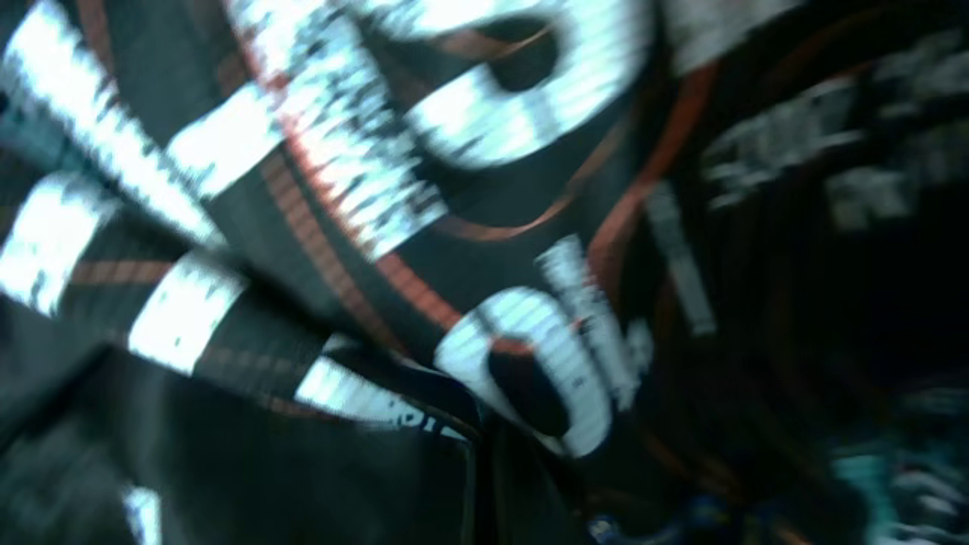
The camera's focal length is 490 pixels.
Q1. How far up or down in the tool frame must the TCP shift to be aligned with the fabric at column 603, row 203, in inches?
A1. up: 1.7

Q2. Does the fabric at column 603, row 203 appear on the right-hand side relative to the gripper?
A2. Yes.

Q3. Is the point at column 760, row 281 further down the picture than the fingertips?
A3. No.

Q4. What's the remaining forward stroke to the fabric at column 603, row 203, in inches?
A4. 0.8

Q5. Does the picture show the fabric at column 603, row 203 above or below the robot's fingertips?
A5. Above.

